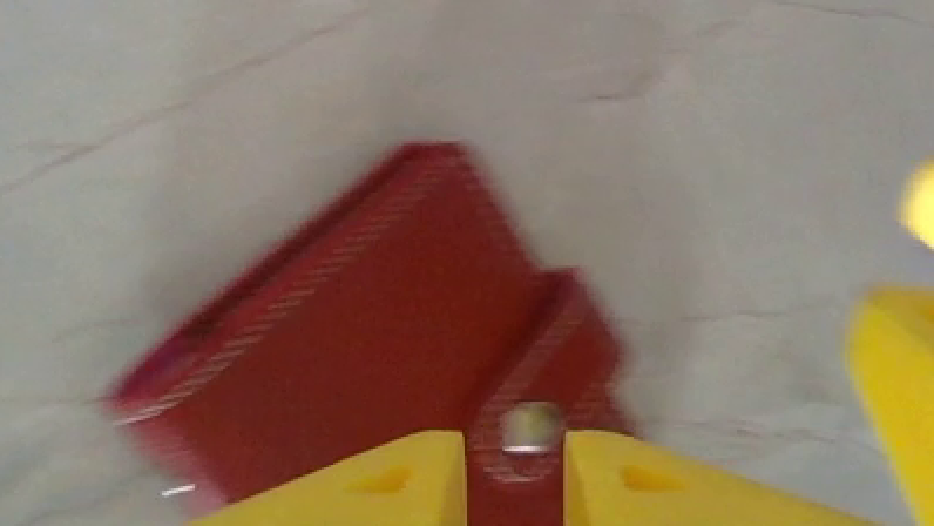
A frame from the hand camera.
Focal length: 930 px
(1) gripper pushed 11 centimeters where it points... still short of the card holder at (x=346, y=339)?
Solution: nope
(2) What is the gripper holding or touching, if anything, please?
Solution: It seems to be at the red item's strap
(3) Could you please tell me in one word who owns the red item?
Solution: Unknown
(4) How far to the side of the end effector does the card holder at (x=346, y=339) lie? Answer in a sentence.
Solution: Taken left-right from the claw, the card holder at (x=346, y=339) is located 2.8 centimeters to the left.
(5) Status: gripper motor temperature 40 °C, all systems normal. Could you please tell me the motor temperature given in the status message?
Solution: 40 °C
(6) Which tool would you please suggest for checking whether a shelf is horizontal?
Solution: A spirit level
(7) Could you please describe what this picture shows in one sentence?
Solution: A blurry close-up shows a red, stitched, wallet-like item with a metal snap on a pale, veined surface, with yellow gripper fingers at the edge of the view.
